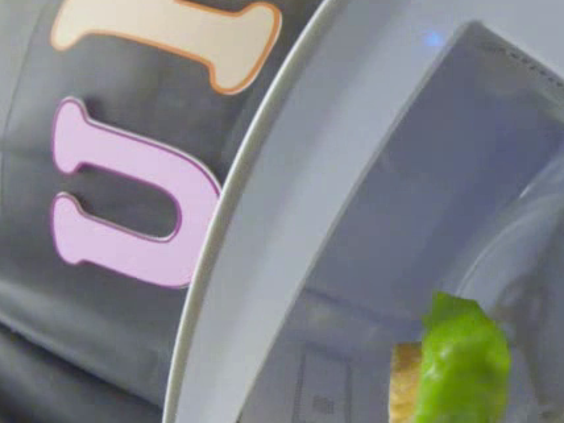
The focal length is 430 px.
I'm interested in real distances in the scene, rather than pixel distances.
the spot at pixel (555, 11) to the spot at pixel (533, 335) dist:
22.0 cm
range to the spot at pixel (533, 335):
21.5 cm
farther of the spot at pixel (451, 13) and the spot at pixel (116, 293):
the spot at pixel (116, 293)
camera-to-spot at pixel (174, 34) distance:
46.4 cm
